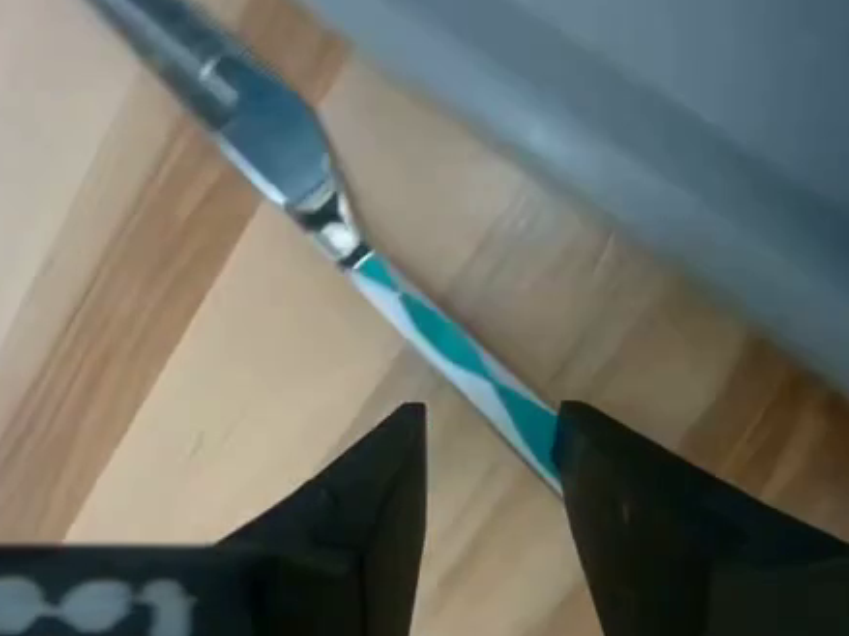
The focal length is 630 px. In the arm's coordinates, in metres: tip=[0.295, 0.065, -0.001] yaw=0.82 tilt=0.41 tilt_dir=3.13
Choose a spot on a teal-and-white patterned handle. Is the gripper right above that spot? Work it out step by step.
Teal-and-white patterned handle: at (447, 352)
Spot straight below the gripper: (505, 423)
Offset right in the picture: about -0.012 m
Offset up in the picture: about 0.012 m
Picture right, in the arm's axes = (cos(yaw), sin(yaw)) = (cos(0.82), sin(0.82)) = (0.682, 0.731)
Picture up, in the arm's axes = (-sin(yaw), cos(yaw)) = (-0.731, 0.682)
Move = offset right * picture right + offset up * picture up = -0.012 * (0.682, 0.731) + 0.012 * (-0.731, 0.682) = (-0.017, -0.001) m
New position = tip + move = (0.295, 0.065) + (-0.017, -0.001) = (0.278, 0.064) m
Distance to move = sqrt((-0.017)^2 + (-0.001)^2) = 0.017 m
Lined up (within 0.02 m)? 0.017 < 0.02, so yes
